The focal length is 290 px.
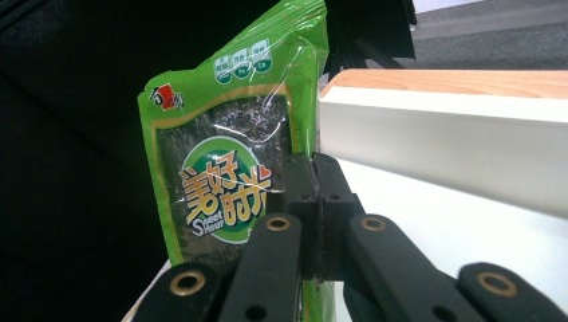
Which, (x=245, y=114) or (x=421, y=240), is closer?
(x=245, y=114)

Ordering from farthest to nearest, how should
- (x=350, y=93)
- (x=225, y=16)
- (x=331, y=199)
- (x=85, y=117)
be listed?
(x=225, y=16), (x=85, y=117), (x=350, y=93), (x=331, y=199)

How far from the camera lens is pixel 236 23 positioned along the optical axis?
43.02 inches

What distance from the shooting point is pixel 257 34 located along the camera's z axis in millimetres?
129

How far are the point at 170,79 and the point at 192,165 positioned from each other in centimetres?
4.3

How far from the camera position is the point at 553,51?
1062 mm

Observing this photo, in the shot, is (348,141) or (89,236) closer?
(348,141)

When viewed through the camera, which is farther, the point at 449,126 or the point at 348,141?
the point at 348,141

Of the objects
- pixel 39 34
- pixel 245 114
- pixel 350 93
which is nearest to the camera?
pixel 245 114

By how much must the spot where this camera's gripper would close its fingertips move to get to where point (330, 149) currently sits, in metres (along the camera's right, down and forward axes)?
(0.047, -0.020, 0.234)

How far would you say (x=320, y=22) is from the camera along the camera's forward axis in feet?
0.384

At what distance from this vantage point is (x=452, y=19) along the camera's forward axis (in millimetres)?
1484

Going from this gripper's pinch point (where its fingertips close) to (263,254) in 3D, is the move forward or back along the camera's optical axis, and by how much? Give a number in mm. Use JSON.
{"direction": "back", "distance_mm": 51}

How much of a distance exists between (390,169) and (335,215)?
22.9 centimetres

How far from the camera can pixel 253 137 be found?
0.129 m

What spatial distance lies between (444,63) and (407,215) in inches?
51.69

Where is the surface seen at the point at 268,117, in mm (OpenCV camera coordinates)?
(-6, -19, 126)

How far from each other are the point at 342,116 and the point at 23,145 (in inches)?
37.30

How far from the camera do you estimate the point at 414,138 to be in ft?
0.796

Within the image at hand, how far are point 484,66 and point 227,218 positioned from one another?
1.408 m

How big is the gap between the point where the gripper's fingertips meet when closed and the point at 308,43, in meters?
0.054

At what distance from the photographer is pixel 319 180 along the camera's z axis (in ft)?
0.298

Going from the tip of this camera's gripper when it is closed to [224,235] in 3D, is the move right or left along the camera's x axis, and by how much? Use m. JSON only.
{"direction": "left", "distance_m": 0.036}

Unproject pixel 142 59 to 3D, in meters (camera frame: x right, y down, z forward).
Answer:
(-0.459, -0.328, 0.943)

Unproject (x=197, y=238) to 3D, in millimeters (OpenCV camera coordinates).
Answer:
(-42, 38, 141)

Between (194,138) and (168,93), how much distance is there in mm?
26

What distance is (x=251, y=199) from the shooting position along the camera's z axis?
12.9 centimetres
